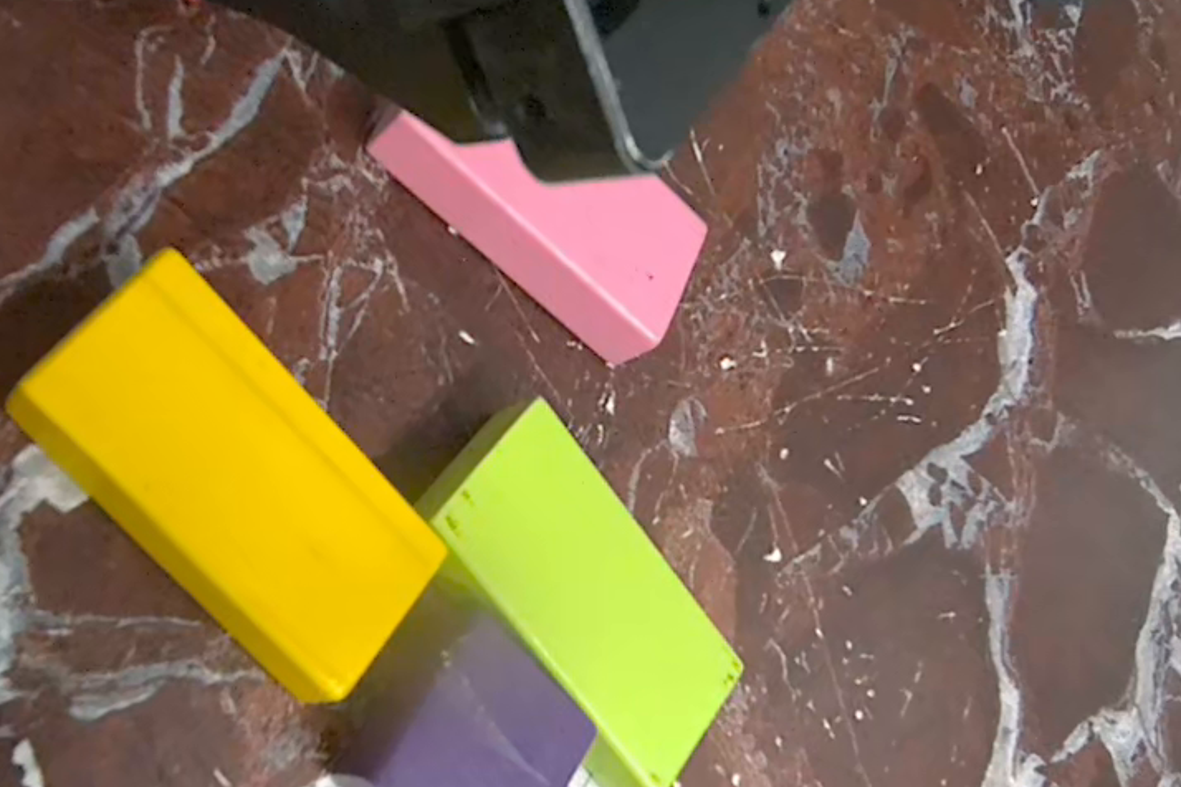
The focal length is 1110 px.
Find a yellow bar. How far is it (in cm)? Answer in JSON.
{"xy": [156, 405], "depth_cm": 15.1}
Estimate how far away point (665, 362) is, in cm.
22.1
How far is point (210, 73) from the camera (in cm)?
17.9
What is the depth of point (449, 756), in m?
0.165
